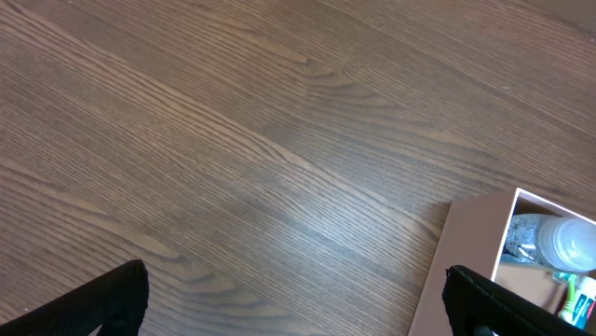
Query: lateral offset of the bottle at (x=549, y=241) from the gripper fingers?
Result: Right by 202 mm
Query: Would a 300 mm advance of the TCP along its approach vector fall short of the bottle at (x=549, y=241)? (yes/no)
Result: No
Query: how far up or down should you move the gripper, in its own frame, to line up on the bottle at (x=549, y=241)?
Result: Down by 86 mm
